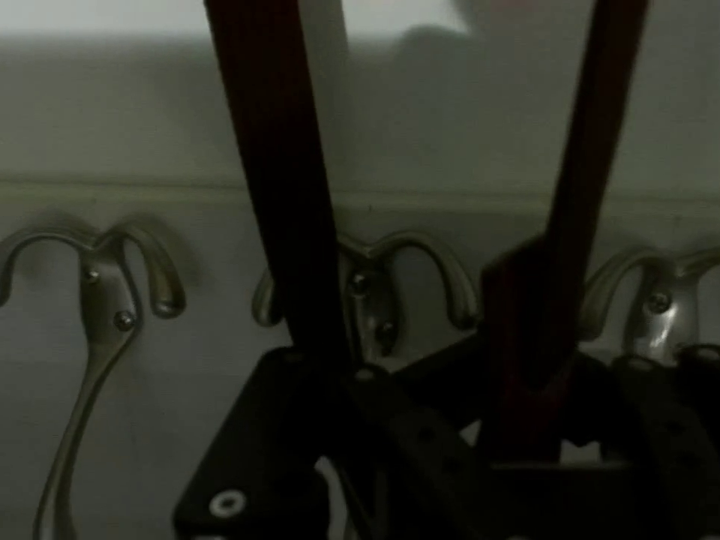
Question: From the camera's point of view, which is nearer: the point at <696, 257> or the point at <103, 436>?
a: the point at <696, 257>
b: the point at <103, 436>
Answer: a

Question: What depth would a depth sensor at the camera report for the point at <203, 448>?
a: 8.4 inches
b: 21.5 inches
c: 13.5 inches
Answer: a

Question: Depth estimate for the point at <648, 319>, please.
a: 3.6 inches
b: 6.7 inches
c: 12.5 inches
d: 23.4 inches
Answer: b

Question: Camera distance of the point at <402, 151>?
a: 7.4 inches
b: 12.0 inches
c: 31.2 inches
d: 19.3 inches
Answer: a

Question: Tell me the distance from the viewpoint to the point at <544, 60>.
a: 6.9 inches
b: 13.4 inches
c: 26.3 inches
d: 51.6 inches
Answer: a

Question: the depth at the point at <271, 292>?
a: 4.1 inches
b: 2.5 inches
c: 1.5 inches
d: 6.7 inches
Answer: d

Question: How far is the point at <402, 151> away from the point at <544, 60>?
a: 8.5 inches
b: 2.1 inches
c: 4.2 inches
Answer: b

